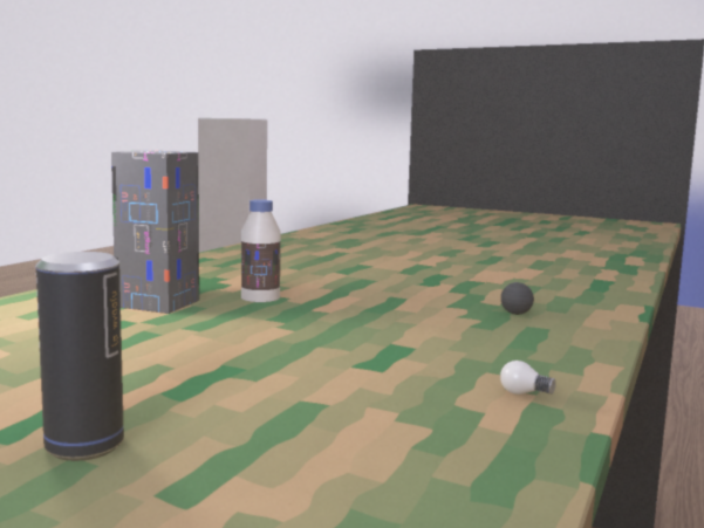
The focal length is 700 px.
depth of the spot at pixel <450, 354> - 718 mm.
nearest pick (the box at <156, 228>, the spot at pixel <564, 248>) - The box at <156, 228>.
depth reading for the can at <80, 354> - 448 mm.
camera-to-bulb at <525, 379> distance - 600 mm.
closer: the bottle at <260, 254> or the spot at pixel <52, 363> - The spot at pixel <52, 363>.
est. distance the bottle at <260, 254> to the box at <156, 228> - 139 mm.
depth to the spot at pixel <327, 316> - 843 mm.
